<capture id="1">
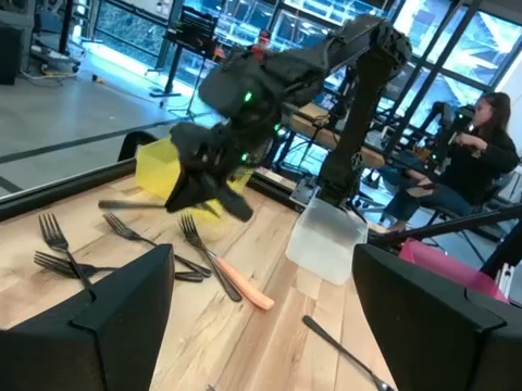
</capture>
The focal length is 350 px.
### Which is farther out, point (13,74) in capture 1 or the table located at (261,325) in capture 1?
point (13,74) in capture 1

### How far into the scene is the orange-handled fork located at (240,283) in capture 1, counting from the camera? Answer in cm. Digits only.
49

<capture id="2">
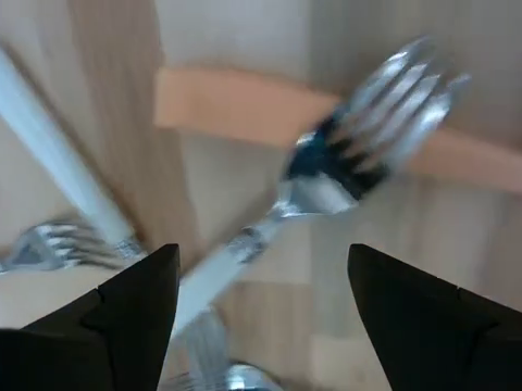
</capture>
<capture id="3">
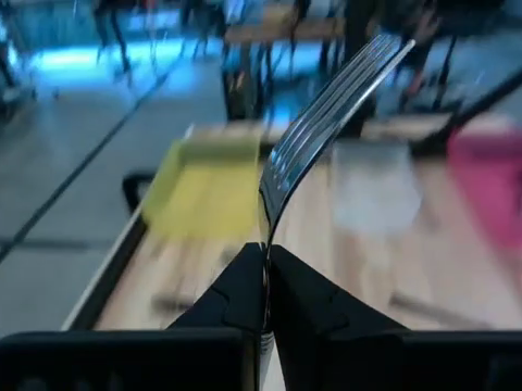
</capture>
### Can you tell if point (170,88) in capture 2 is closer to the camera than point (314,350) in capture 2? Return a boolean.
True

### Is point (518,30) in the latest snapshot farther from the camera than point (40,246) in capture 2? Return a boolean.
True

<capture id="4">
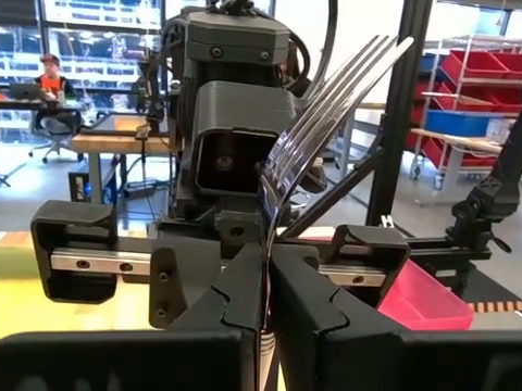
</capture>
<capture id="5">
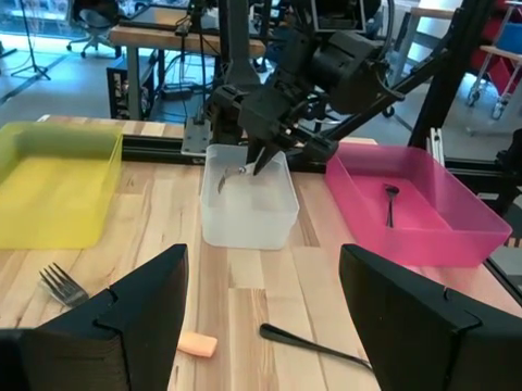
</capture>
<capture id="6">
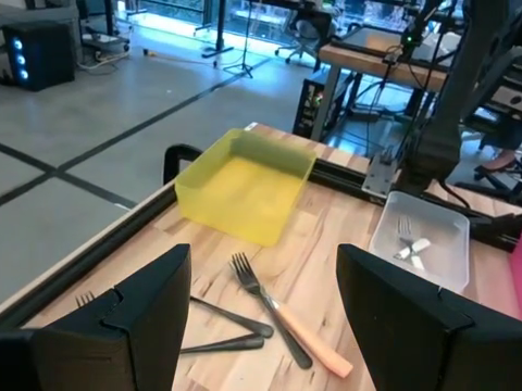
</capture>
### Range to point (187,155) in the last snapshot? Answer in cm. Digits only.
67

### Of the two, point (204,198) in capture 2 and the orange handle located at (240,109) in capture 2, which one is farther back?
point (204,198) in capture 2

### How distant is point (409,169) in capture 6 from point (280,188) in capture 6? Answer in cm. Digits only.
24

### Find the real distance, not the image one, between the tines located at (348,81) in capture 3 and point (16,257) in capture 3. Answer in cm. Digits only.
215

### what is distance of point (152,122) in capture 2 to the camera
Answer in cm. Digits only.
12

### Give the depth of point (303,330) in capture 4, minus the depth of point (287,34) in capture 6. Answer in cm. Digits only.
-408

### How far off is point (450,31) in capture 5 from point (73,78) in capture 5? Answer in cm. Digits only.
359

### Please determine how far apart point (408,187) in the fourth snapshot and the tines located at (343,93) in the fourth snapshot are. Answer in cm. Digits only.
434

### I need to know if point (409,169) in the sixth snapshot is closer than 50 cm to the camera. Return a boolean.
False

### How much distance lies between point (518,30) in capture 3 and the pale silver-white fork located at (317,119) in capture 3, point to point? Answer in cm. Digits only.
414

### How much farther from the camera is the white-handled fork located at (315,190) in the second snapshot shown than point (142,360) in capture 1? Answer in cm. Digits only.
3

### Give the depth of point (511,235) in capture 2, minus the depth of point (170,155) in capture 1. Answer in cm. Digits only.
-63

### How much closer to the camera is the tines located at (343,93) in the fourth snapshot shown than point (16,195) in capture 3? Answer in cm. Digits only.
215

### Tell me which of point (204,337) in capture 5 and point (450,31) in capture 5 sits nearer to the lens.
point (204,337) in capture 5

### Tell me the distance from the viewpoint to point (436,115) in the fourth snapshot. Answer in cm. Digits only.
368

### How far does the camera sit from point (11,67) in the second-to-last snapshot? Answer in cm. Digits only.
333

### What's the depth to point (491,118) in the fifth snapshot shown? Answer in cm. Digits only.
376

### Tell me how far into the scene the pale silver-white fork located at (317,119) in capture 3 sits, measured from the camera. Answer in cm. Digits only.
10

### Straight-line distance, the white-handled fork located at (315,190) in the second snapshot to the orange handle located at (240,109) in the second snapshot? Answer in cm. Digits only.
3

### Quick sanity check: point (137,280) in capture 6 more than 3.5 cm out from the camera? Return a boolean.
True

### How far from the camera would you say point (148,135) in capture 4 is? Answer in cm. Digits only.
186

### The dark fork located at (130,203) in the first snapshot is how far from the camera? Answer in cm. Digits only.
57

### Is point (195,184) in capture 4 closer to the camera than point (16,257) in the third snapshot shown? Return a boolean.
True

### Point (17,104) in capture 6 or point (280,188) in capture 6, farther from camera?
point (17,104) in capture 6

